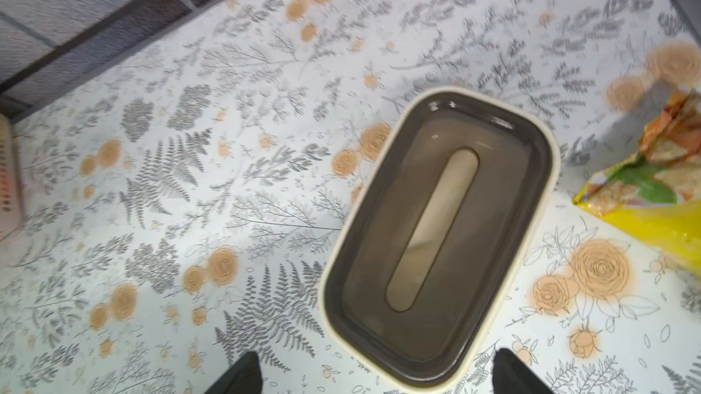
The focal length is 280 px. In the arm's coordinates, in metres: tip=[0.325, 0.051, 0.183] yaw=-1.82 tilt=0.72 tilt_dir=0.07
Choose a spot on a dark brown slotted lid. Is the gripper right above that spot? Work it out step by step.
Dark brown slotted lid: at (435, 232)
Where the gripper would land: (416, 318)
Offset right in the picture ≈ 0.015 m
Offset up in the picture ≈ 0.054 m
Picture right, in the arm's axes = (cos(yaw), sin(yaw)) = (cos(-1.82), sin(-1.82)) = (-0.247, -0.969)
Picture up, in the arm's axes = (-sin(yaw), cos(yaw)) = (0.969, -0.247)
Move = offset right × picture right + offset up × picture up = 0.015 × (-0.247, -0.969) + 0.054 × (0.969, -0.247) = (0.049, -0.028) m
Target = tip + move = (0.325, 0.051) + (0.049, -0.028) = (0.374, 0.023) m
Distance to move = √(0.049² + (-0.028)²) = 0.056 m
Lined up (within 0.02 m)? 0.056 ≥ 0.02, so no
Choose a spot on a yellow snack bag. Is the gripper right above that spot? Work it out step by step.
Yellow snack bag: at (689, 195)
Where the gripper would land: (416, 318)
Offset right in the picture ≈ 0.174 m
Offset up in the picture ≈ 0.074 m
Picture right, in the arm's axes = (cos(yaw), sin(yaw)) = (cos(-1.82), sin(-1.82)) = (-0.247, -0.969)
Picture up, in the arm's axes = (-sin(yaw), cos(yaw)) = (0.969, -0.247)
Move = offset right × picture right + offset up × picture up = 0.174 × (-0.247, -0.969) + 0.074 × (0.969, -0.247) = (0.029, -0.187) m
Target = tip + move = (0.325, 0.051) + (0.029, -0.187) = (0.354, -0.136) m
Distance to move = √(0.029² + (-0.187)²) = 0.189 m
Lined up (within 0.02 m)? 0.189 ≥ 0.02, so no
